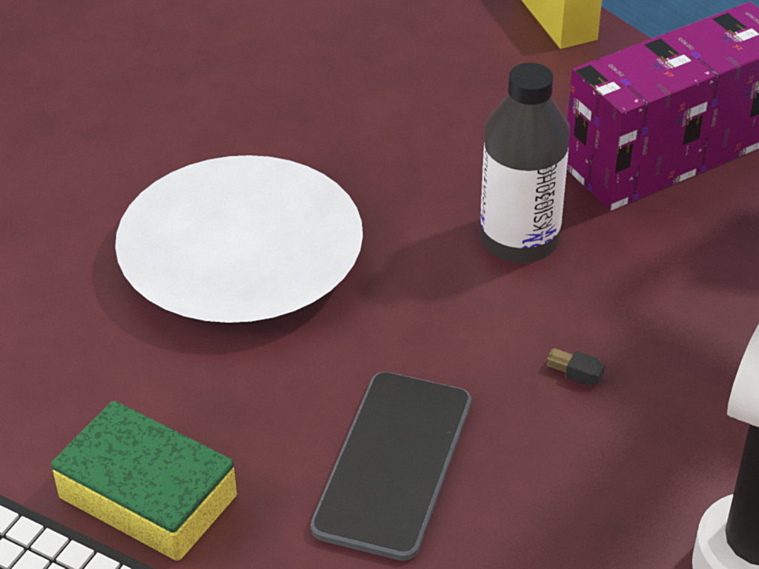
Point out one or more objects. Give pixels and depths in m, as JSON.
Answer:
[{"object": "phone", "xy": [392, 466], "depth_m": 1.026}, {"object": "box", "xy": [666, 107], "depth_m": 1.170}]

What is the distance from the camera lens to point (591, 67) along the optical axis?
1185mm

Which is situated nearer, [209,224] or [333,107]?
[209,224]

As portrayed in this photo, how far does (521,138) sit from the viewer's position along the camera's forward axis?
3.607 ft

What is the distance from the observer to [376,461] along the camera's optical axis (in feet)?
3.375

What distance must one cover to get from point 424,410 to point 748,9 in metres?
0.426

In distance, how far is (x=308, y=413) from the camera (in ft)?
3.510

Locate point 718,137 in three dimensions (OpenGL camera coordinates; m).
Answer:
(0.258, 0.112, -1.226)

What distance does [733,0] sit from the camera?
163.5 cm

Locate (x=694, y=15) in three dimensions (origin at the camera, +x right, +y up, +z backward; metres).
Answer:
(0.331, 0.283, -1.691)

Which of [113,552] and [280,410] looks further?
[280,410]

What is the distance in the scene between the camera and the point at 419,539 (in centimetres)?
98.6

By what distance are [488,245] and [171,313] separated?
0.235m

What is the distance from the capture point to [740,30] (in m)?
1.217

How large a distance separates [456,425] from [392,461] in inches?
2.03

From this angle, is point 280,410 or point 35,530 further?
point 280,410

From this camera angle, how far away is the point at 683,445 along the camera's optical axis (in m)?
1.047

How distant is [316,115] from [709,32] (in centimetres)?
31.6
